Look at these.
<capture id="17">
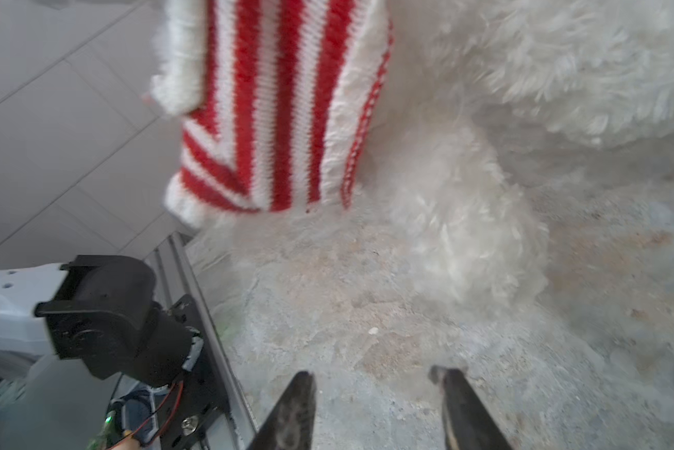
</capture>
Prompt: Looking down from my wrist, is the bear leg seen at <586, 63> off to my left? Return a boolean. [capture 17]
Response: False

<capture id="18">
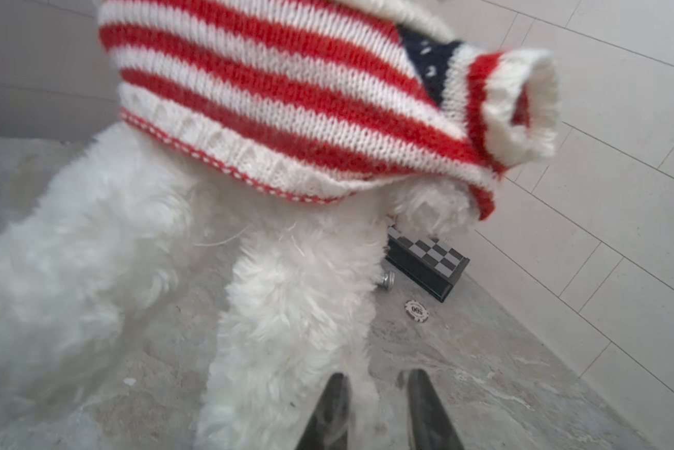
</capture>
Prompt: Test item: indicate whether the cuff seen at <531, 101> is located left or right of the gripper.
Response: right

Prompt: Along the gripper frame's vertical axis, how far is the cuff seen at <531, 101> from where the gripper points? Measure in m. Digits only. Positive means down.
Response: -0.059

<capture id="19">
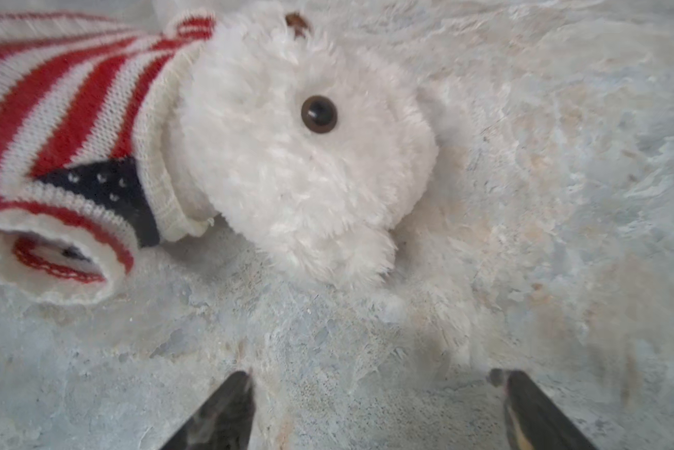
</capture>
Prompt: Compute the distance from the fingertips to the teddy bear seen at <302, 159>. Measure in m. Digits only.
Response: 0.085

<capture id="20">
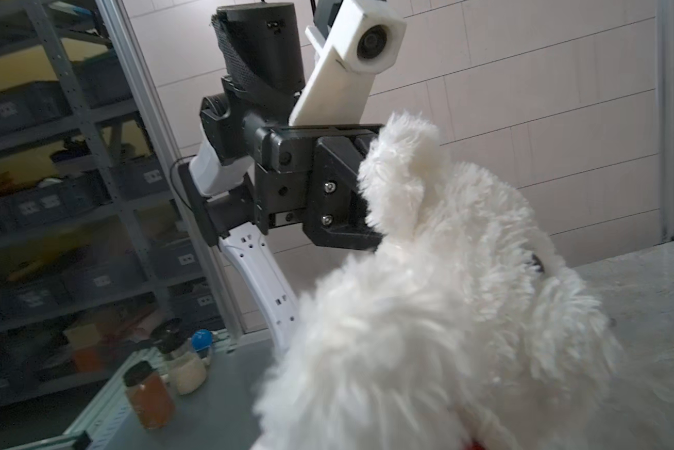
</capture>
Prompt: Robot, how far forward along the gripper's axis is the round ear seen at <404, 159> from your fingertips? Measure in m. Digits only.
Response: 0.066

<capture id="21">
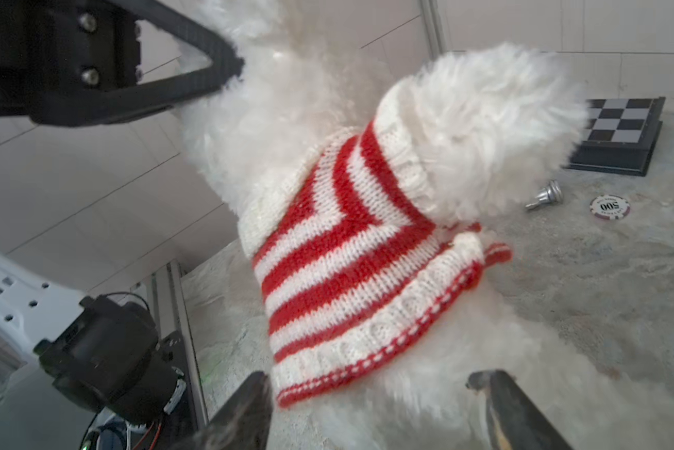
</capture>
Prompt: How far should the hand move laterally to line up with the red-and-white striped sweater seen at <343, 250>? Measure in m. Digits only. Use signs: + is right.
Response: -0.008

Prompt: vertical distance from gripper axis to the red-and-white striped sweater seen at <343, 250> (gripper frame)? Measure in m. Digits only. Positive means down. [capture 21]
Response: -0.019

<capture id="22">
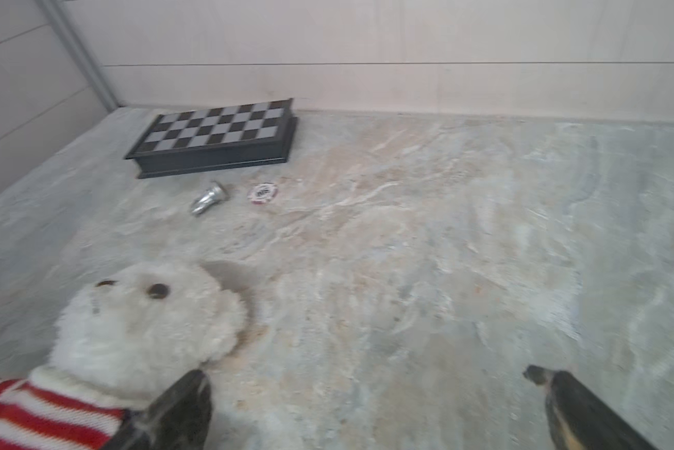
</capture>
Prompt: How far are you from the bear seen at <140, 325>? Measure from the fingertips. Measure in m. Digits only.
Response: 0.270

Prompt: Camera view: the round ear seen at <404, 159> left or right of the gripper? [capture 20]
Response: right

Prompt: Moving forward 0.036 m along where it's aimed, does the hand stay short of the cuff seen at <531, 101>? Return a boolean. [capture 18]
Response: True

